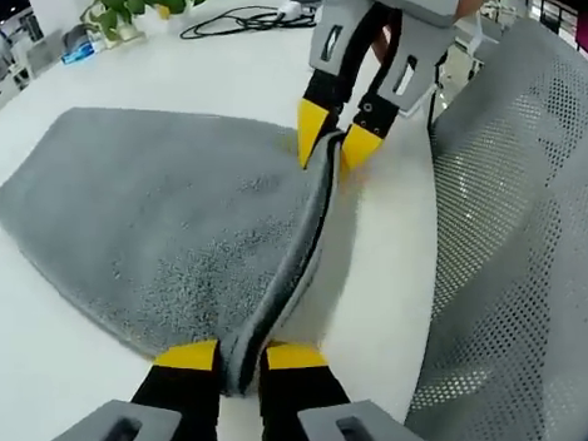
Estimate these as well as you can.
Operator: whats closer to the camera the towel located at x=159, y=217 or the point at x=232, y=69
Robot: The towel located at x=159, y=217
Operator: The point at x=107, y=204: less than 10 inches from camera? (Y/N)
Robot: Y
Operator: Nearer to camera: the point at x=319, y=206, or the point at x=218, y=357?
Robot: The point at x=218, y=357
